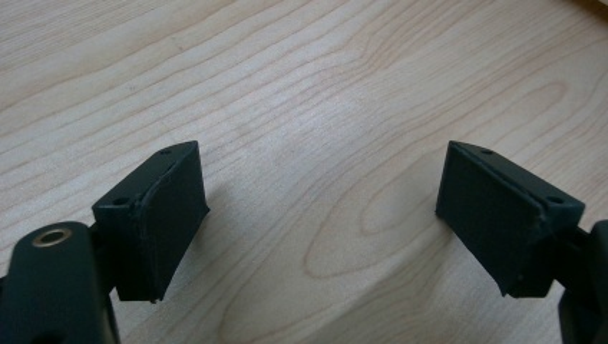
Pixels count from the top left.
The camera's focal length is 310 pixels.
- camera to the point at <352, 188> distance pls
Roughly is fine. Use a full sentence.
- From the viewpoint of this photo, the point at <352, 188> is 11cm away.
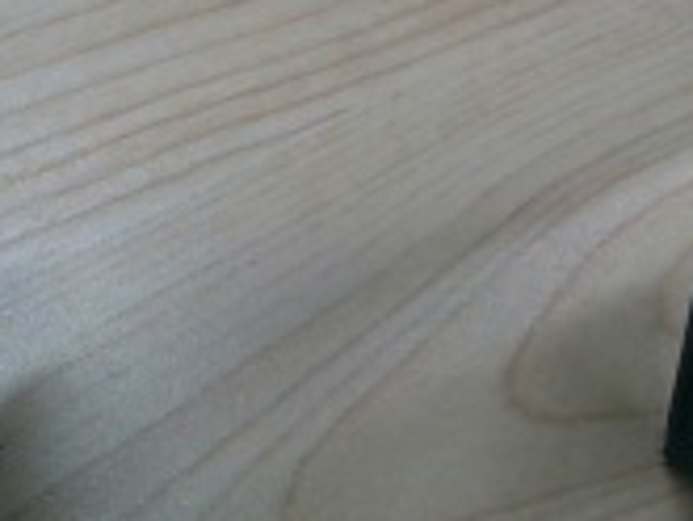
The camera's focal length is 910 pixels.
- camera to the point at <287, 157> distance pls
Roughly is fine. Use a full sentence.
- From the viewpoint of this photo, the point at <287, 157> is 12cm away.
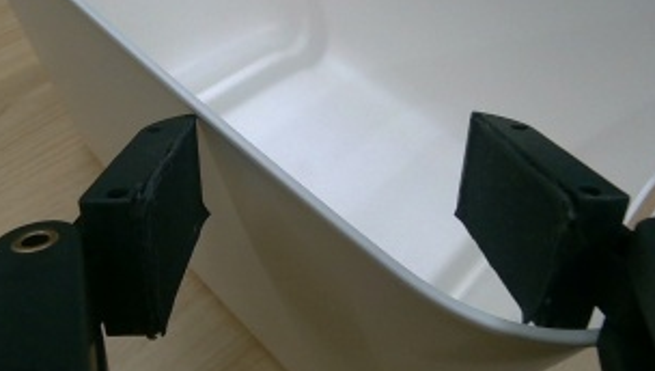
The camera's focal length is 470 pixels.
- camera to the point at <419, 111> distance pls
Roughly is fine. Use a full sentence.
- From the viewpoint of this photo, the point at <419, 111> is 29cm away.
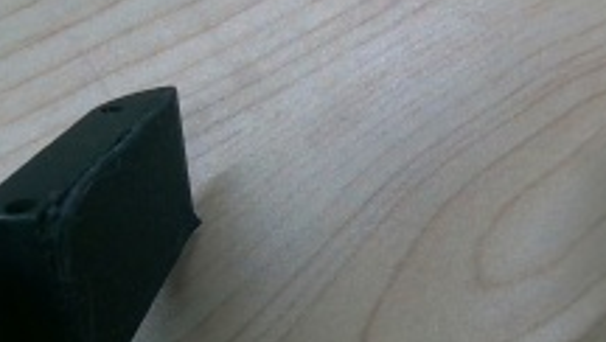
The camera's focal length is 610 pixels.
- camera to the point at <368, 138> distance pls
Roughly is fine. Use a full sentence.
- From the viewpoint of this photo, the point at <368, 138> is 11cm away.
